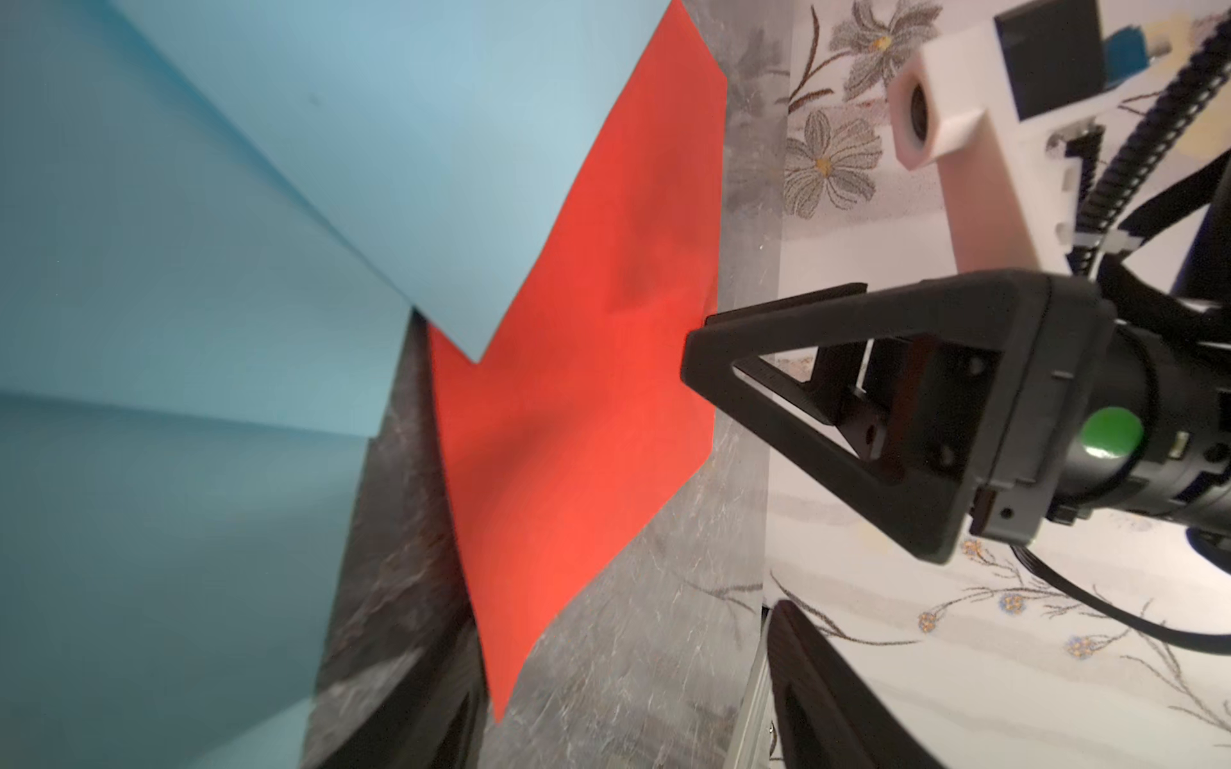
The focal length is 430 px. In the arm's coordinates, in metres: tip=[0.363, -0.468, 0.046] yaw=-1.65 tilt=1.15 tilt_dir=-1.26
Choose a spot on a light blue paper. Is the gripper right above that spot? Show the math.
Light blue paper: at (190, 297)
Spot straight below the gripper: (526, 591)
Offset right in the image ≈ -0.057 m
Offset up in the image ≈ 0.065 m
Image right, in the arm's axes = (cos(yaw), sin(yaw)) = (cos(-1.65), sin(-1.65)) = (-0.079, -0.997)
Image up, in the arm's axes = (-sin(yaw), cos(yaw)) = (0.997, -0.079)
Move = offset right × image right + offset up × image up = -0.057 × (-0.079, -0.997) + 0.065 × (0.997, -0.079) = (0.069, 0.052) m
New position = tip + move = (0.363, -0.468) + (0.069, 0.052) = (0.432, -0.416) m
Distance to move = √(0.069² + 0.052²) = 0.086 m
Lined up (within 0.02 m)? 0.086 ≥ 0.02, so no
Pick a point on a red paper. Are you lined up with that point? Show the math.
Red paper: at (574, 425)
Spot straight below the gripper: (526, 591)
Offset right in the image ≈ 0.019 m
Offset up in the image ≈ 0.036 m
Image right, in the arm's axes = (cos(yaw), sin(yaw)) = (cos(-1.65), sin(-1.65)) = (-0.079, -0.997)
Image up, in the arm's axes = (-sin(yaw), cos(yaw)) = (0.997, -0.079)
Move = offset right × image right + offset up × image up = 0.019 × (-0.079, -0.997) + 0.036 × (0.997, -0.079) = (0.034, -0.022) m
New position = tip + move = (0.363, -0.468) + (0.034, -0.022) = (0.397, -0.490) m
Distance to move = √(0.034² + (-0.022)²) = 0.040 m
Lined up (within 0.02 m)? 0.040 ≥ 0.02, so no
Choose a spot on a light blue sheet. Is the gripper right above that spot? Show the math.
Light blue sheet: at (177, 524)
Spot straight below the gripper: (526, 591)
Offset right in the image ≈ -0.060 m
Offset up in the image ≈ 0.040 m
Image right, in the arm's axes = (cos(yaw), sin(yaw)) = (cos(-1.65), sin(-1.65)) = (-0.079, -0.997)
Image up, in the arm's axes = (-sin(yaw), cos(yaw)) = (0.997, -0.079)
Move = offset right × image right + offset up × image up = -0.060 × (-0.079, -0.997) + 0.040 × (0.997, -0.079) = (0.045, 0.057) m
New position = tip + move = (0.363, -0.468) + (0.045, 0.057) = (0.408, -0.411) m
Distance to move = √(0.045² + 0.057²) = 0.073 m
Lined up (within 0.02 m)? 0.073 ≥ 0.02, so no
